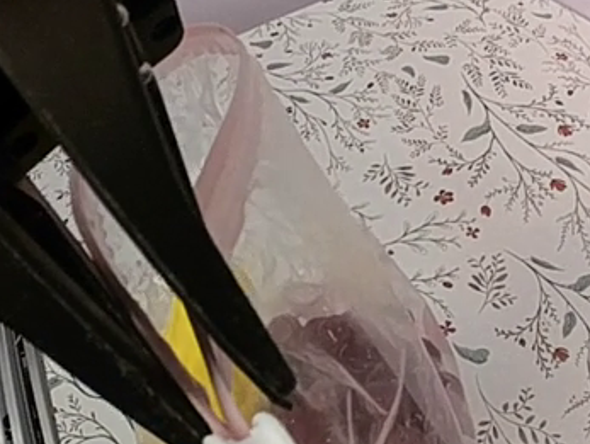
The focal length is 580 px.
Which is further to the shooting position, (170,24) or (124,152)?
(170,24)

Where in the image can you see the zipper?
[245,113]

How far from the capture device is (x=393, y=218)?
1.620 feet

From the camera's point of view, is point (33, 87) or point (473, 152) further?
point (473, 152)

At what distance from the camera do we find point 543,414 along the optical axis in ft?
1.169

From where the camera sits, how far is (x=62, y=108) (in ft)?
0.236

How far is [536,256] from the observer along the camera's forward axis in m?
0.438

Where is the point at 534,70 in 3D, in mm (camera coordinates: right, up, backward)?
(262, 167, -584)

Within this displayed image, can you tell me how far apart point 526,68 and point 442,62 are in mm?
94

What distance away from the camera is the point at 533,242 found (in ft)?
1.466

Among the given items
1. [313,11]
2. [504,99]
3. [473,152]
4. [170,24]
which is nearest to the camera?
[170,24]

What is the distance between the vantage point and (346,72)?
2.113 feet

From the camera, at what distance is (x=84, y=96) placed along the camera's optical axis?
7.3cm

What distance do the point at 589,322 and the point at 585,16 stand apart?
1.433 feet

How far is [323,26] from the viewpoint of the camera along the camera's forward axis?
2.358 feet

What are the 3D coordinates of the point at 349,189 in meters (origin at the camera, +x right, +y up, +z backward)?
(0.049, 0.029, -0.525)

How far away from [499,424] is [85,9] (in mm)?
371

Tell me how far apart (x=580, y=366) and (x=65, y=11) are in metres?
0.403
